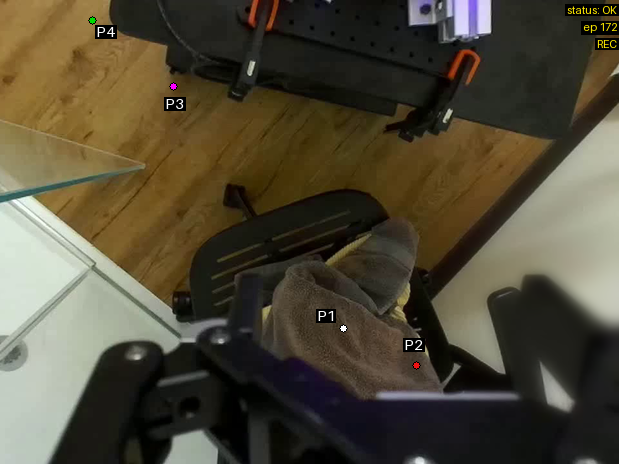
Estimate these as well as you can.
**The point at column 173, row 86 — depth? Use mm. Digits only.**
1275

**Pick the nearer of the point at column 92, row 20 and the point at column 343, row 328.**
point at column 343, row 328

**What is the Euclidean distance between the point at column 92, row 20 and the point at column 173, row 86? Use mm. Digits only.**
249

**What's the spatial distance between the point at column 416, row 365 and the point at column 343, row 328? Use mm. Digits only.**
152

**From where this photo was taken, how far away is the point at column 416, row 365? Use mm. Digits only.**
805

